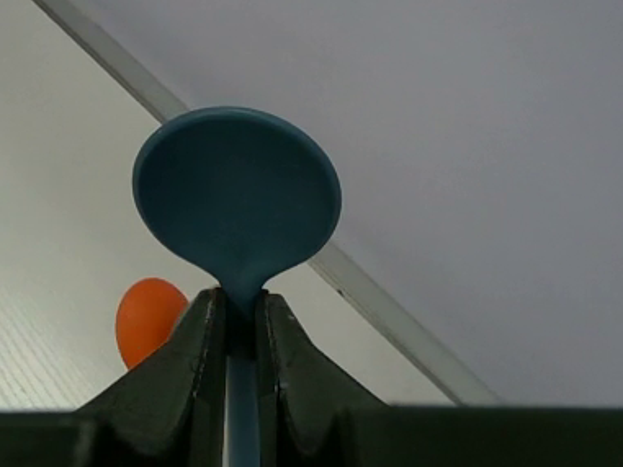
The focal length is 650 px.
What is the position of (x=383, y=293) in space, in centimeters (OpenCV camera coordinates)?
(4.9, 4.1, 45.6)

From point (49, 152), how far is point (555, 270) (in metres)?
0.327

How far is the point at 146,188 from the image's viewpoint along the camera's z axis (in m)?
0.124

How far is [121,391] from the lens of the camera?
86 millimetres

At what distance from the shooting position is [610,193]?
31.0 centimetres

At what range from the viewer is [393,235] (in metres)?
0.425

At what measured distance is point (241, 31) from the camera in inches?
16.57

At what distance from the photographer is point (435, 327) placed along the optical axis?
0.443 m

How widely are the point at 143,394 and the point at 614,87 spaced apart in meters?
0.262

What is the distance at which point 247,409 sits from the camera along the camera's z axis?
0.139 m

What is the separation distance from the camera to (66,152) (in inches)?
17.07

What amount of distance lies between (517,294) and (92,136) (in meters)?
0.300

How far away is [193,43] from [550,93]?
262mm

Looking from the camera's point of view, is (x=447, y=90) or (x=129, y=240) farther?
(x=129, y=240)

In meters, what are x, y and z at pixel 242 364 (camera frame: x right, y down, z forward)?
(-0.015, 0.028, 0.138)

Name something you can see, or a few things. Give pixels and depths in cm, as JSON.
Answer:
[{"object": "blue spoon", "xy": [237, 195], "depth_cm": 12.8}]

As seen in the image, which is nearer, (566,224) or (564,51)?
(564,51)

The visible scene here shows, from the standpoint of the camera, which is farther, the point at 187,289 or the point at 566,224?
the point at 187,289
